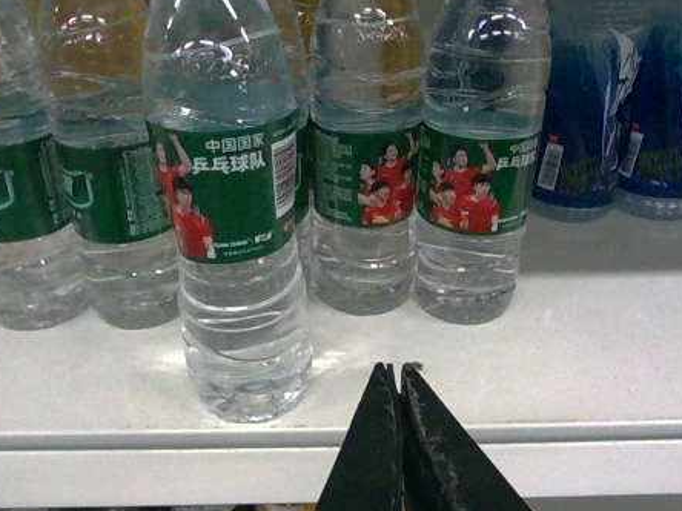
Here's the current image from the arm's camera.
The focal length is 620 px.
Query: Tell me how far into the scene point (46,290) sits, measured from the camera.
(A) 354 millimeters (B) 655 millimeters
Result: (A) 354 millimeters
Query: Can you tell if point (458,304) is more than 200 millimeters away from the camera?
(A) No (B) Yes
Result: (B) Yes
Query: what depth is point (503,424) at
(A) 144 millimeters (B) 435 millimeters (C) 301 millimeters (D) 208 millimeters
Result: (C) 301 millimeters
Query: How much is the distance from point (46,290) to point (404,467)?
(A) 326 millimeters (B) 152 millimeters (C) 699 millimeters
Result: (A) 326 millimeters
